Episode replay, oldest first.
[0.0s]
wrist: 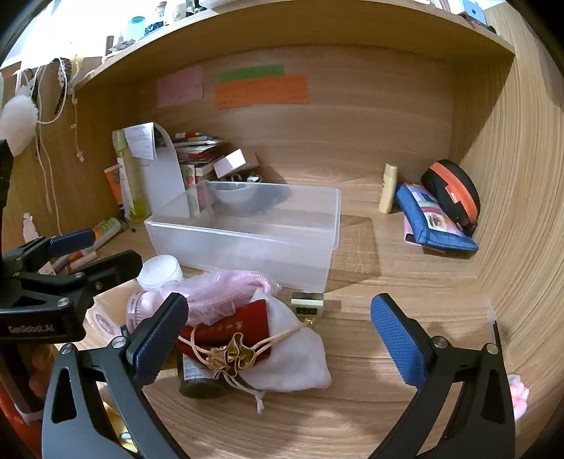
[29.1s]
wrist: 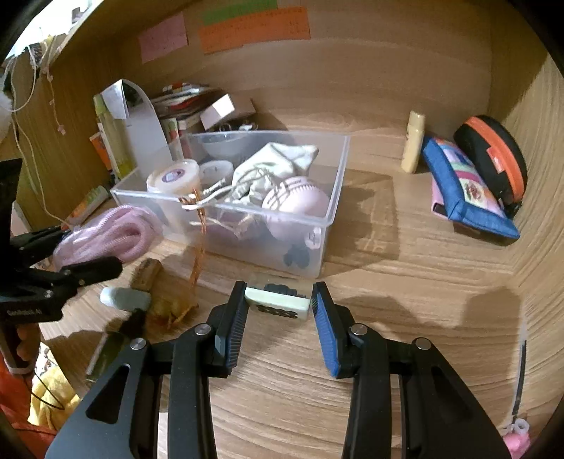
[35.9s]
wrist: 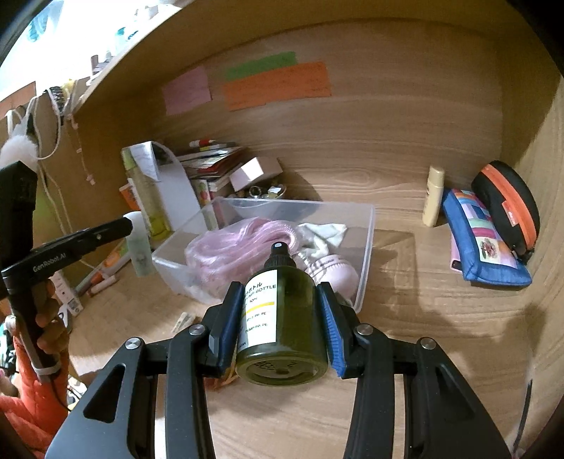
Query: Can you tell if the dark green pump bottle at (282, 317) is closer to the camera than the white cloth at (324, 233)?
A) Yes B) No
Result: A)
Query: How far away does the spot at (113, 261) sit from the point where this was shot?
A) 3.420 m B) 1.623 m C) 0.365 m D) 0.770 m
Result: C)
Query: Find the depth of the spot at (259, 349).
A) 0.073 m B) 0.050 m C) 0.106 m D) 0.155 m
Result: A)
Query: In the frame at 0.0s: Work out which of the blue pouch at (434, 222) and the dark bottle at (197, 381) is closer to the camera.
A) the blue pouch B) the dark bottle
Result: B)
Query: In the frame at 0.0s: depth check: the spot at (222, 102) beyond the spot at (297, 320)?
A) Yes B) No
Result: A)
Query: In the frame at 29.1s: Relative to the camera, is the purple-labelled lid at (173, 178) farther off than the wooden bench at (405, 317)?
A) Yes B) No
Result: A)
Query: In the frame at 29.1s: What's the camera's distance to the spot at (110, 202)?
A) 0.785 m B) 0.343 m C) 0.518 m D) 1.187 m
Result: B)
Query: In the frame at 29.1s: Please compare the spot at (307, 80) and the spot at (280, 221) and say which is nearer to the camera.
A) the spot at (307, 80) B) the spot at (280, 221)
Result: B)
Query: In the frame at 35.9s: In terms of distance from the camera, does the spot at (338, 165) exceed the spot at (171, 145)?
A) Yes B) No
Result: B)
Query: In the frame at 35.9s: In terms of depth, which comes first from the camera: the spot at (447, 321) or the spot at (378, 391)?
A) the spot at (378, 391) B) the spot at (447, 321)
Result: A)
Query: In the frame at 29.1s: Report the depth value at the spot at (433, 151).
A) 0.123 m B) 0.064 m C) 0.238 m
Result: C)
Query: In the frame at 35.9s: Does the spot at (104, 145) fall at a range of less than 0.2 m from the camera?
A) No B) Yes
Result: A)
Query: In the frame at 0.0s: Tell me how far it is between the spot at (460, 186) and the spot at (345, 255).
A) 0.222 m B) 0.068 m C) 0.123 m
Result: A)
